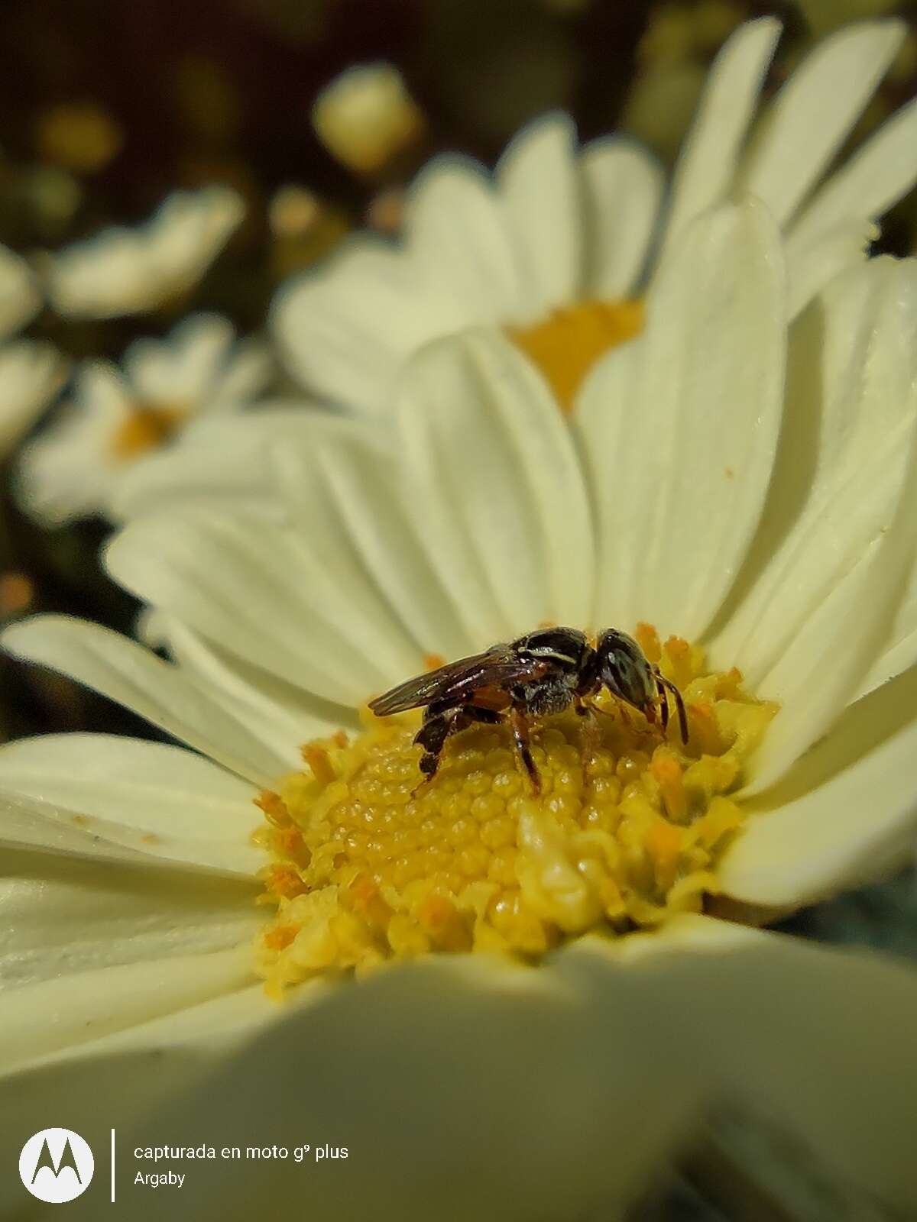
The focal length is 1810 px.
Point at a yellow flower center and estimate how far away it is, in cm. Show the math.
Pixel: (505, 835)
Edges: (263, 897), (766, 728)
Size in the image = sqrt((766 - 263)^2 + (897 - 728)^2) = 531 px
Actual size: about 1.0 cm
Depth = focal length * actual size / size in the image = 1810 * 1.0 / 531 = 3.4 cm
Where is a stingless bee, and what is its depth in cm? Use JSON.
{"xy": [531, 690], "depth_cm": 3.7}
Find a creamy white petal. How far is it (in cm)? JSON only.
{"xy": [688, 425], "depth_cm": 3.9}
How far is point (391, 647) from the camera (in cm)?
4.3
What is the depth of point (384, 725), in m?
0.041
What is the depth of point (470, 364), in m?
0.043
